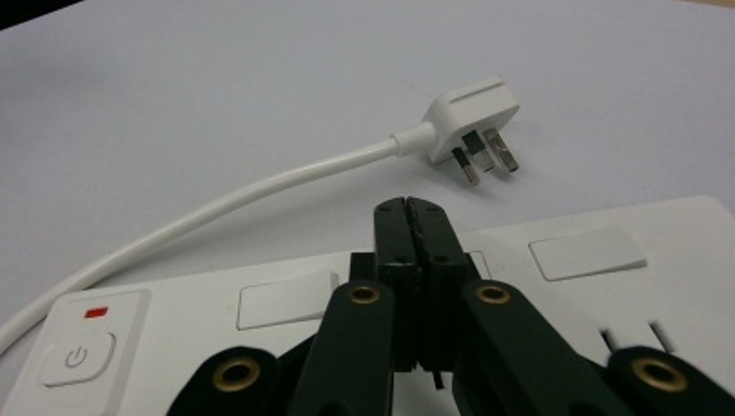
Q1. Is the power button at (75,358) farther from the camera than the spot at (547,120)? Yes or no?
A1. No

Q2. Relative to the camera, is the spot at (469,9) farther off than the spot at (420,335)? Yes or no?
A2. Yes

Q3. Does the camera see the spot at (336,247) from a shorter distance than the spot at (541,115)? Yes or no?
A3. Yes

